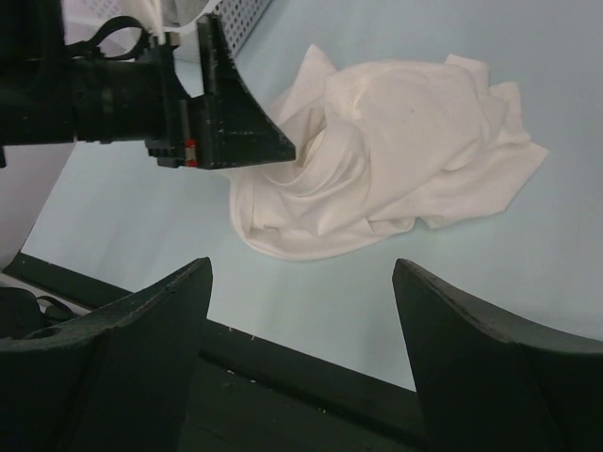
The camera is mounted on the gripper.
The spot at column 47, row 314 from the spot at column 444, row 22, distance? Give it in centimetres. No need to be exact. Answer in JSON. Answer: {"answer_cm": 60}
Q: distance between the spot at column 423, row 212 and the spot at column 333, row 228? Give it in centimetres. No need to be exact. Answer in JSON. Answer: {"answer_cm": 9}
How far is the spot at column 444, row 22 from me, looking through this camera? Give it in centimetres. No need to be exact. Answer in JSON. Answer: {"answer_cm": 44}
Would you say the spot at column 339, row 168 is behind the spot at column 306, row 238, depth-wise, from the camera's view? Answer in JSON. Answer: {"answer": false}
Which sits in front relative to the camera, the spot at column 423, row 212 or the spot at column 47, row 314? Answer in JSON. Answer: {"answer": "spot at column 423, row 212"}
